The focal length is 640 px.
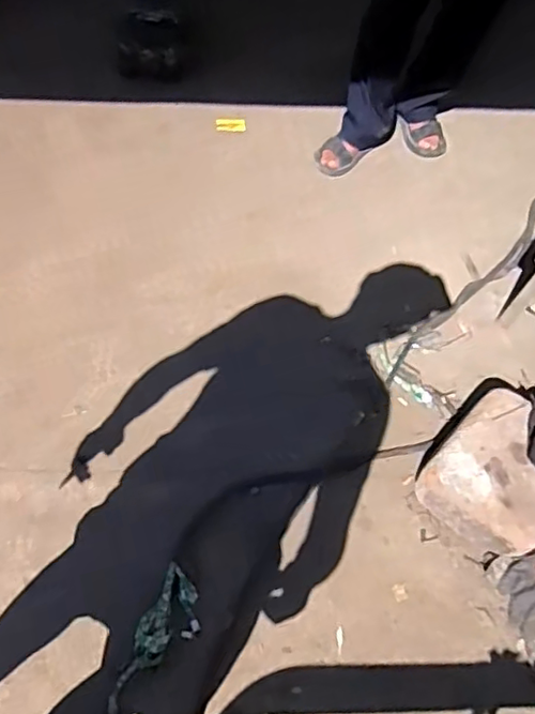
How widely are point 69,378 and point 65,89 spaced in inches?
39.63

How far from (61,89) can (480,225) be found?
1271 mm

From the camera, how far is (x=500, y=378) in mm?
1501

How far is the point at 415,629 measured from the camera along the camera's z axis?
1.230 m

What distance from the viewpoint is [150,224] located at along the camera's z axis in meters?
1.640

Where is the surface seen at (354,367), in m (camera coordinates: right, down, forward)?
(0.192, 0.021, 1.490)

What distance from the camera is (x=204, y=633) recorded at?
1.175 metres

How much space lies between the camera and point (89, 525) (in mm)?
1251

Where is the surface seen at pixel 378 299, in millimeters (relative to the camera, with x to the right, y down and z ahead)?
(262, -144, 1592)

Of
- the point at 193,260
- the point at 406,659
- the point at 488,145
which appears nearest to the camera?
the point at 406,659

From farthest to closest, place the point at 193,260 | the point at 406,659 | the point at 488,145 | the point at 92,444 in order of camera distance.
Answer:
1. the point at 488,145
2. the point at 193,260
3. the point at 92,444
4. the point at 406,659

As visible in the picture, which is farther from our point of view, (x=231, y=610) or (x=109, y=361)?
(x=109, y=361)

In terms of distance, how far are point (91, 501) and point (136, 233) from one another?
70.6 centimetres

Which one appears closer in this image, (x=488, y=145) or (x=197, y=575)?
(x=197, y=575)

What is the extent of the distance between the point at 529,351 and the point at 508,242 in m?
0.300

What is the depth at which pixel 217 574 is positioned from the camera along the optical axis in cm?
123.1

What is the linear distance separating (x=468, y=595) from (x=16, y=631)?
847 millimetres

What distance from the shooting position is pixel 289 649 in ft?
3.879

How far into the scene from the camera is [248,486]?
4.346 ft

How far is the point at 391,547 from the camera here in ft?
4.283

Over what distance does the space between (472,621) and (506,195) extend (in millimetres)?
1054

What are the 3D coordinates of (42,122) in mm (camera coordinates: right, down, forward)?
(-641, -669, 1734)

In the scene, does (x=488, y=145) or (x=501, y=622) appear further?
(x=488, y=145)
